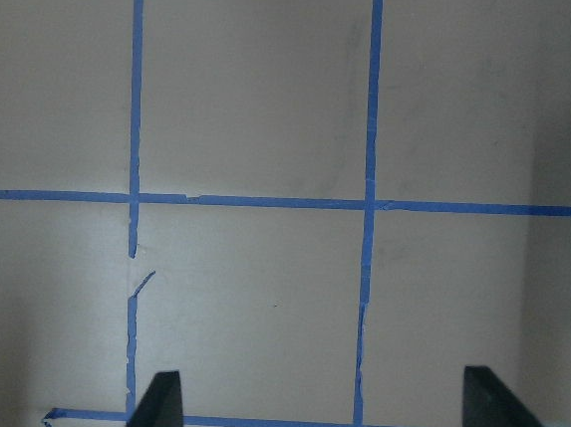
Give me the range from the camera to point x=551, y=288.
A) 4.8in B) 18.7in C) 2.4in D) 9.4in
B)
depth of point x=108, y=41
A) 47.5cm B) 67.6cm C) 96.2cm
A)
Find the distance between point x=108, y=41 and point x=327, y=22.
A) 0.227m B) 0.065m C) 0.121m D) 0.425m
A)
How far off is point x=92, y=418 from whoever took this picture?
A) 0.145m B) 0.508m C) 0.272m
B)
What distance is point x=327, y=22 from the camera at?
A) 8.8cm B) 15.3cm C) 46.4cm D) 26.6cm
C)
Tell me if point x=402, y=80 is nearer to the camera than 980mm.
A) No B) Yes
B)
